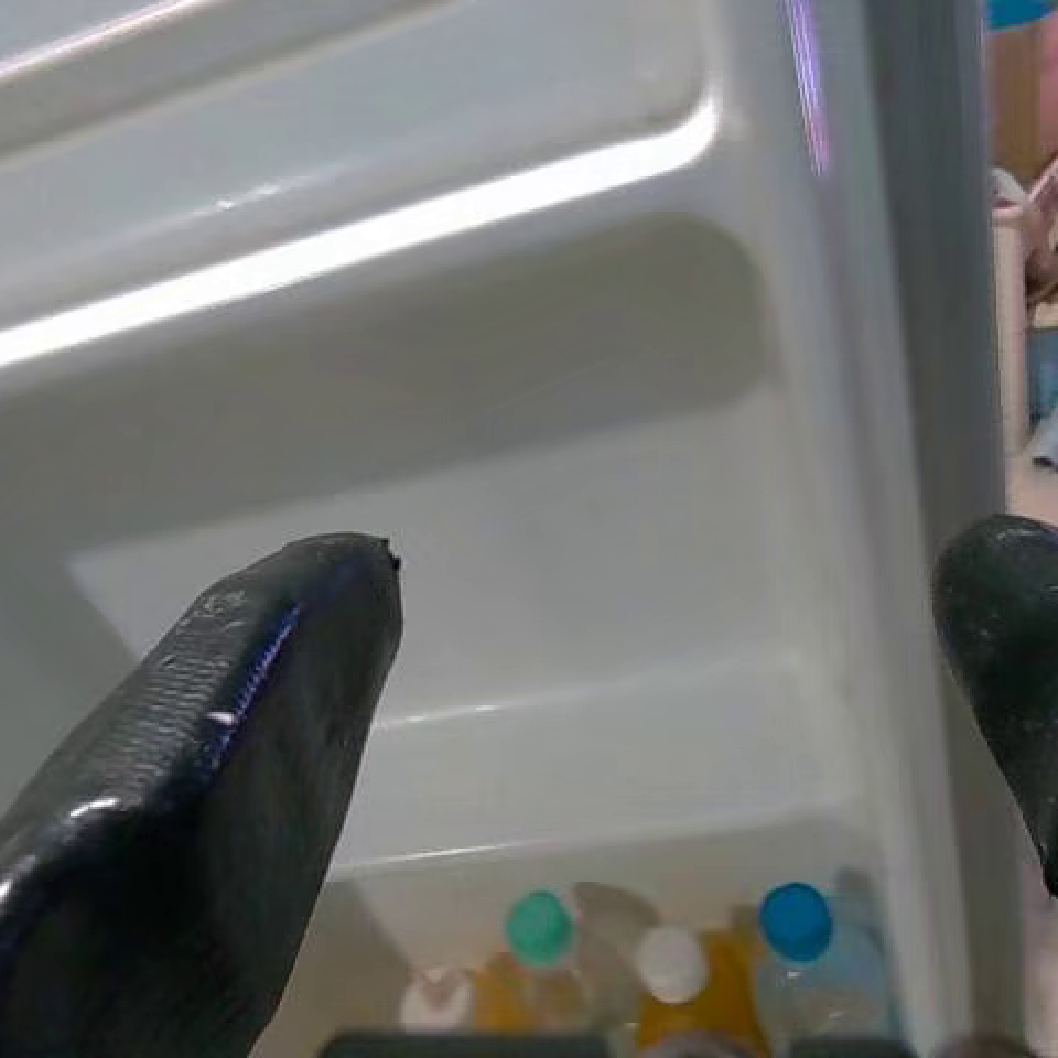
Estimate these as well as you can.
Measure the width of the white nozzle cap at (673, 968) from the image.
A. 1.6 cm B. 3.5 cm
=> B.
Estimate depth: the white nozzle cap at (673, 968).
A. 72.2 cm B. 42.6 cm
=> B.
